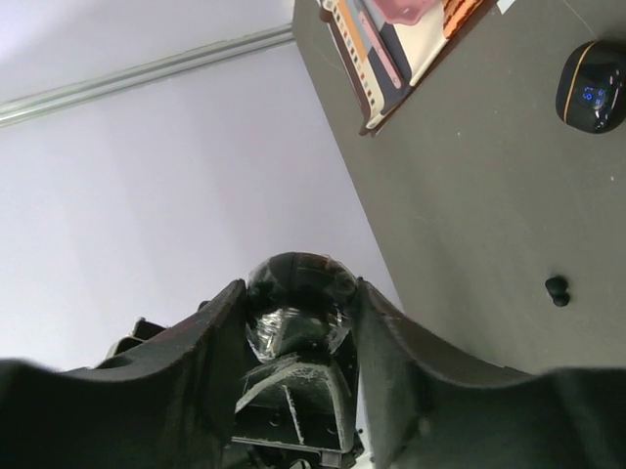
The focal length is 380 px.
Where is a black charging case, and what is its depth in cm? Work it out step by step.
Pixel: (590, 95)
Opposite edges: (590, 42), (590, 132)
Size in the image = 132 − 42 = 90 px
Real size ≈ 5.3 cm
Distance from the camera = focal length × real size ÷ size in the image = 380 × 5.3 ÷ 90 = 22.4 cm
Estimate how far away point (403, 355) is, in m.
0.08
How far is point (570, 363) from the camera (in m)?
0.37
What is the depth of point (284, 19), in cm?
83.6
